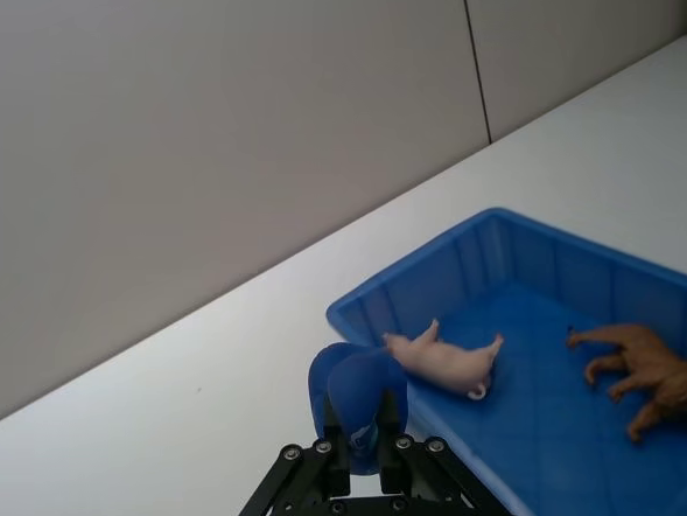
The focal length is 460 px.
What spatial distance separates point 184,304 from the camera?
1.836 feet

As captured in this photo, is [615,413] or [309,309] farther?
[309,309]

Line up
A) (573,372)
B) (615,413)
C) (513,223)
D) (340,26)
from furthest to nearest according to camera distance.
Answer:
(340,26) > (513,223) > (573,372) > (615,413)

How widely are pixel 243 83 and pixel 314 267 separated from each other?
8.81 inches

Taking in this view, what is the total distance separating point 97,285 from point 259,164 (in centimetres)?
22.8

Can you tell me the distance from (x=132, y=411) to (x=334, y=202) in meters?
0.34

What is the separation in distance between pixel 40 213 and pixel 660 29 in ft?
3.06

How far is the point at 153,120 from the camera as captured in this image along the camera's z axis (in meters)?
0.47

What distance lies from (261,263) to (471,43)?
0.40 meters

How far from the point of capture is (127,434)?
416mm

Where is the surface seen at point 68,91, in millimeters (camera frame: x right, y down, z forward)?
(-266, -161, 431)

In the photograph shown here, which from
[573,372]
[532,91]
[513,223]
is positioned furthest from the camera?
[532,91]

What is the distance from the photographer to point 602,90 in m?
0.71

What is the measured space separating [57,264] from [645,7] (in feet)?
2.96

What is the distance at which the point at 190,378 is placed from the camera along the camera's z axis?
454 mm

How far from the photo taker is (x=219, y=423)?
15.60 inches

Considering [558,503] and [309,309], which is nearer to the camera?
[558,503]

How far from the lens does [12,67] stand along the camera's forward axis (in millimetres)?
406

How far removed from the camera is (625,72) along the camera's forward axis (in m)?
0.73

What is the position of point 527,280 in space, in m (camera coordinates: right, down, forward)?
(0.159, 0.019, 0.399)

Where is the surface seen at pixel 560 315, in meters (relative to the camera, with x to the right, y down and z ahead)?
(0.172, 0.046, 0.368)

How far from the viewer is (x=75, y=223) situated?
1.556 feet
